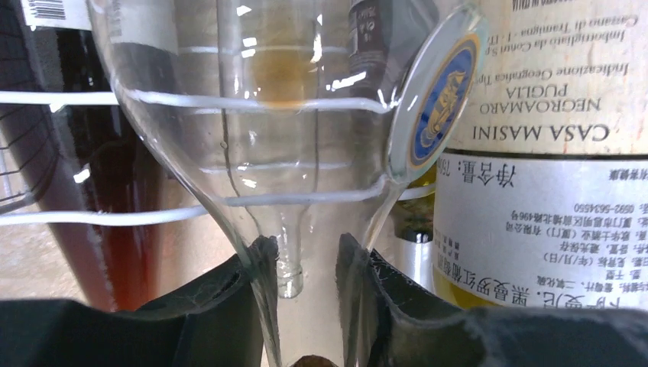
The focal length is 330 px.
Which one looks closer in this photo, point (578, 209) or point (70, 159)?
point (578, 209)

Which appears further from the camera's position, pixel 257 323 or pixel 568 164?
pixel 257 323

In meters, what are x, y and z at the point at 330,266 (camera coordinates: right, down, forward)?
(0.000, 0.025, 0.104)

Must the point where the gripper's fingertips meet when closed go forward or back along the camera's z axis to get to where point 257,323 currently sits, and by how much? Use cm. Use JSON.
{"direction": "back", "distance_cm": 4.2}

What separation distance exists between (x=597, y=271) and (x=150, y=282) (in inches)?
8.13

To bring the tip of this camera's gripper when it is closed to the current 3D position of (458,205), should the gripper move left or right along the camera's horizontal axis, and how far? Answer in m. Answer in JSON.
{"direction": "right", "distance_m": 0.050}

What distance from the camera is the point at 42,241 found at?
0.689ft

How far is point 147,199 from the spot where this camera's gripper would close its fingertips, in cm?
9.4

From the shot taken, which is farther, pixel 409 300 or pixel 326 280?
pixel 326 280

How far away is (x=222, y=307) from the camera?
0.239 ft

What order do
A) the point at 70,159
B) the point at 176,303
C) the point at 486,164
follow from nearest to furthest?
the point at 176,303
the point at 486,164
the point at 70,159

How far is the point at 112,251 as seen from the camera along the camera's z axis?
0.165 m

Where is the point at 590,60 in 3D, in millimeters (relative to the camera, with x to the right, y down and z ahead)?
(63, -30, 78)

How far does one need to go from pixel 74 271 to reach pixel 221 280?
0.130 metres

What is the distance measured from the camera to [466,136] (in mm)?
101

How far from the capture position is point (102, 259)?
0.540 feet

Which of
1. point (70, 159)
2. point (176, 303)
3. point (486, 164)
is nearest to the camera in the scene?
point (176, 303)

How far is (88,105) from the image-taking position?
13.8cm

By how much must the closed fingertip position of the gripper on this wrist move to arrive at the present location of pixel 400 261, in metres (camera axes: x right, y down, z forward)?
(0.056, 0.025, 0.071)

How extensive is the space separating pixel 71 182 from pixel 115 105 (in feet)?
0.135

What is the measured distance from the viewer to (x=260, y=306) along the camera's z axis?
0.351ft

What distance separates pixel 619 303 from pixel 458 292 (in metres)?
0.043

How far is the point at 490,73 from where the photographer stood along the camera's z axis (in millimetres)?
91

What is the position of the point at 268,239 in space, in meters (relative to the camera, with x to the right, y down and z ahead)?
(-0.019, 0.017, 0.104)

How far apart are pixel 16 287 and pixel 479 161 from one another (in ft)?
0.927

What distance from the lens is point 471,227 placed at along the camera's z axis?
0.104 meters

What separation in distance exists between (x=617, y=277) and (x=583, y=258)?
0.010 meters
